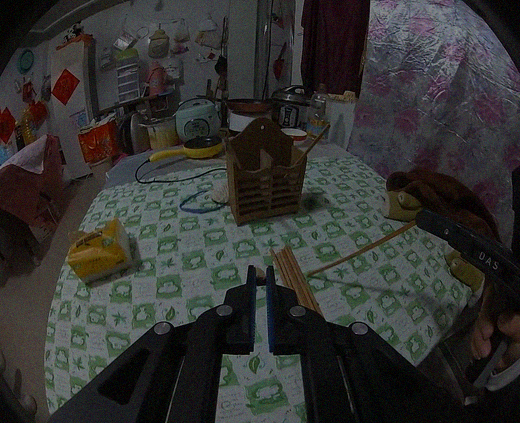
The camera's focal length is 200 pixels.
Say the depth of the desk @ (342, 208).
46.0 cm.

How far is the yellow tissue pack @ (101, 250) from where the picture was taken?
25.5 cm.

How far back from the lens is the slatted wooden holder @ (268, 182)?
36.8 cm.

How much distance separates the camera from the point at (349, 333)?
6.2 cm.

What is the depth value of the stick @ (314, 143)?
33.3 cm.

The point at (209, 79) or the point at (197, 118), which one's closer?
The point at (197, 118).

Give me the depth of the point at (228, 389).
17.4 cm.

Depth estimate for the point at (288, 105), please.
88.0 cm.

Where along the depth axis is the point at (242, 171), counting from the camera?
33.5 cm.

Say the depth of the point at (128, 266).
29.6 cm.

